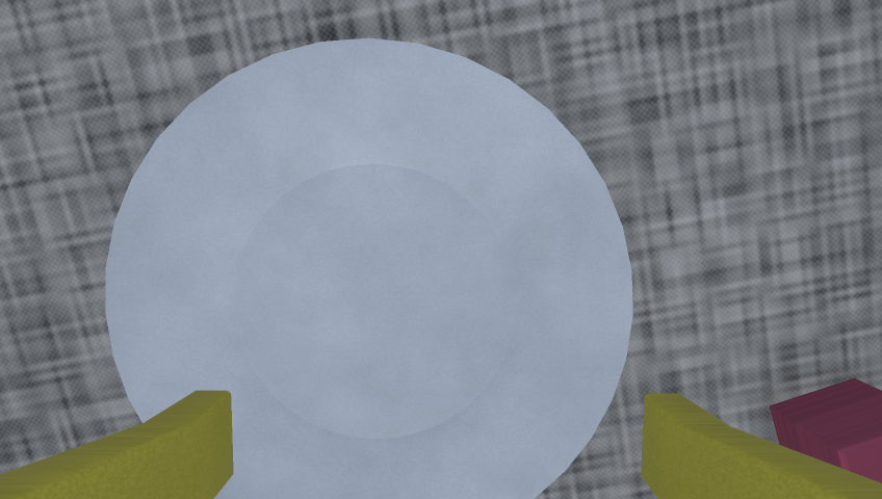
Measured along the approach axis, the fingertips are short of the plate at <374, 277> by 0.07 m.
Aligning the claw with the plate in the gripper's frame takes 0.02 m left and 0.03 m up.
The cube lies roughly 0.15 m from the fingertips.
The distance from the camera to the spot at <328, 49> is 0.16 m.
